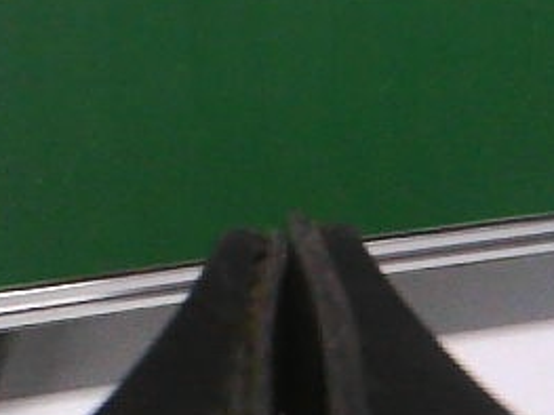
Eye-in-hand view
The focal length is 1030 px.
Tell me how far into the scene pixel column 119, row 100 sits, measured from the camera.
366mm
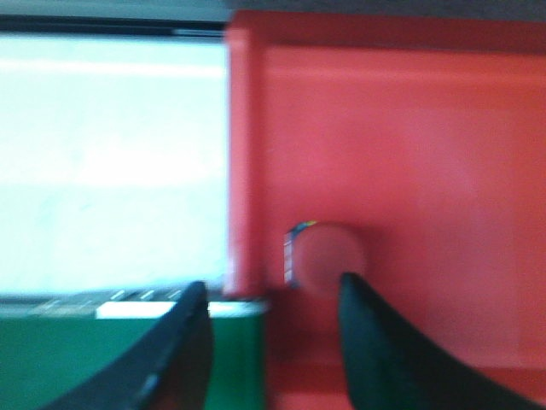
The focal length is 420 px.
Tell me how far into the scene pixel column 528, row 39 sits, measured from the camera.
271mm
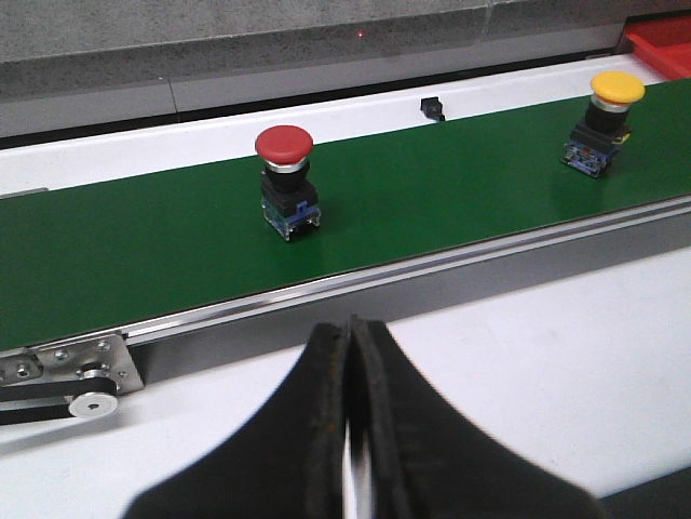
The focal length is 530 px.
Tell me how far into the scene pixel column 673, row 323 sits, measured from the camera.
414mm
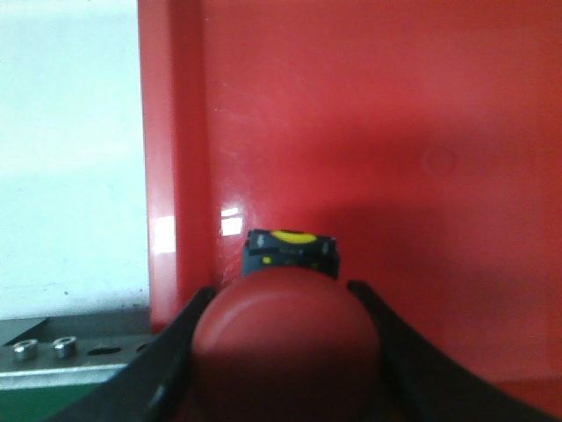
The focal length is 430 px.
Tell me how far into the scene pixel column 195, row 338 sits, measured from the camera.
85mm
